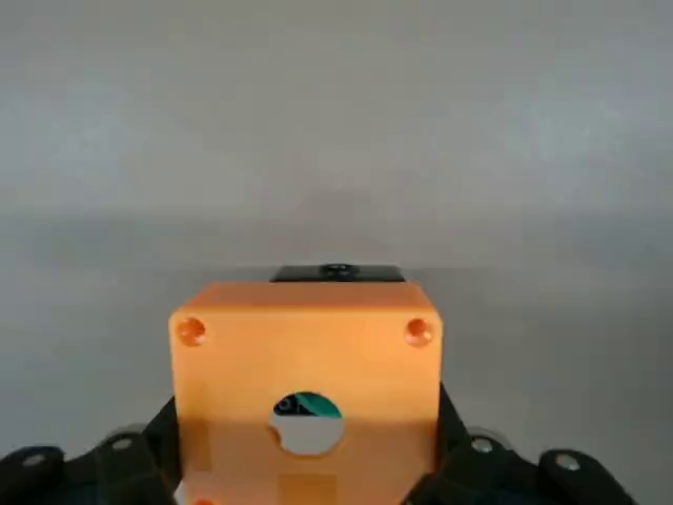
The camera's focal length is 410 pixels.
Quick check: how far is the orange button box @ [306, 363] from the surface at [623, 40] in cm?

Approximately 23.9 centimeters

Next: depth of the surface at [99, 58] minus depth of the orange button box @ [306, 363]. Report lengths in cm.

Approximately 10.5 centimeters

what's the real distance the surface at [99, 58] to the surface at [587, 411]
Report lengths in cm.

Approximately 35.1 centimeters

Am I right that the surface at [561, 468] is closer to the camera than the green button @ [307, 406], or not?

Yes

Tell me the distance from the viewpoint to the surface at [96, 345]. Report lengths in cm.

Approximately 24.7 centimeters

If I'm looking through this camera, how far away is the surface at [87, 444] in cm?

Approximately 25.8 centimeters

